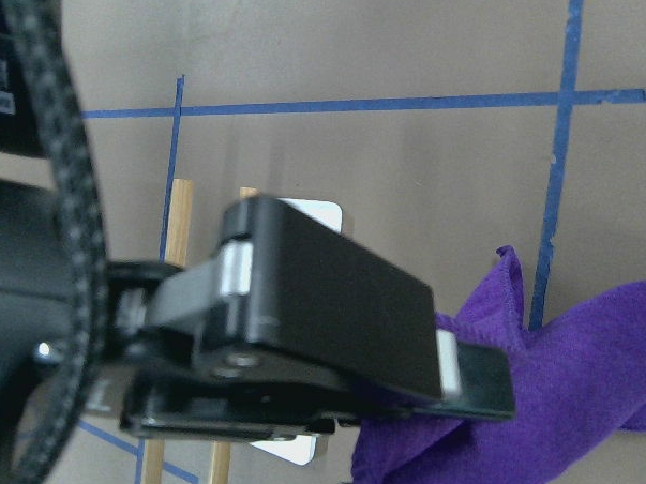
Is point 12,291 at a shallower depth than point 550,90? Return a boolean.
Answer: True
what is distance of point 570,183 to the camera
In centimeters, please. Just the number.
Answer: 35.7
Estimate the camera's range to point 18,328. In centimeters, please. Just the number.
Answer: 9.7
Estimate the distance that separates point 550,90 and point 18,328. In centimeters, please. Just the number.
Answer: 37.5
